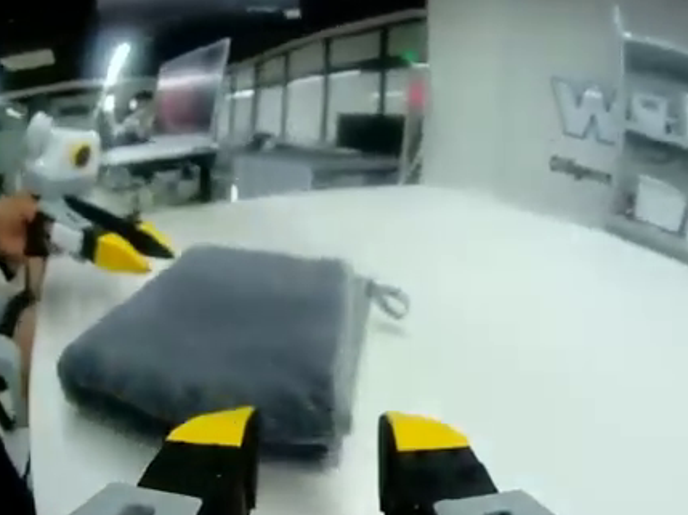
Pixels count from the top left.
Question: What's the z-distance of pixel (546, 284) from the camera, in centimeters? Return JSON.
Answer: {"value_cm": 41.8}

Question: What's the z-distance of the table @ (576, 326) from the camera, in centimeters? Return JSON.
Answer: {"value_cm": 30.8}

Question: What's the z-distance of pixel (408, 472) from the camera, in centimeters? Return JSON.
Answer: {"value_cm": 6.9}

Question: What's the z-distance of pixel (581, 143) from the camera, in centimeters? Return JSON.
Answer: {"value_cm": 220.1}

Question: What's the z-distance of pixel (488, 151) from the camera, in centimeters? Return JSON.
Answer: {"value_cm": 278.6}

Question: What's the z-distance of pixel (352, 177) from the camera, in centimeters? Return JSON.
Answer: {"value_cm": 247.9}

